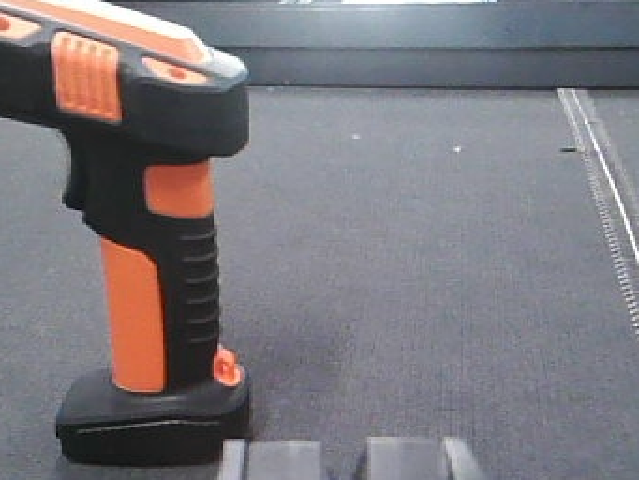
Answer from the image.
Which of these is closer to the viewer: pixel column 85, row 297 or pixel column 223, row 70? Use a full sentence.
Measured from the camera, the closer of pixel column 85, row 297 and pixel column 223, row 70 is pixel column 223, row 70.
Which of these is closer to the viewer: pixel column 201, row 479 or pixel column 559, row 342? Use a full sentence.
Measured from the camera, the closer of pixel column 201, row 479 and pixel column 559, row 342 is pixel column 201, row 479.
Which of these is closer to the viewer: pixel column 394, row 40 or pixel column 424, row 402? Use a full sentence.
Measured from the camera, the closer of pixel column 394, row 40 and pixel column 424, row 402 is pixel column 424, row 402.
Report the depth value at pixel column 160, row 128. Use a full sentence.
From the viewpoint of this photo, pixel column 160, row 128 is 12.6 inches away.
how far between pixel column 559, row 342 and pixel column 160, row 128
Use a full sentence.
The direct distance between pixel column 559, row 342 and pixel column 160, row 128 works out to 9.5 inches.
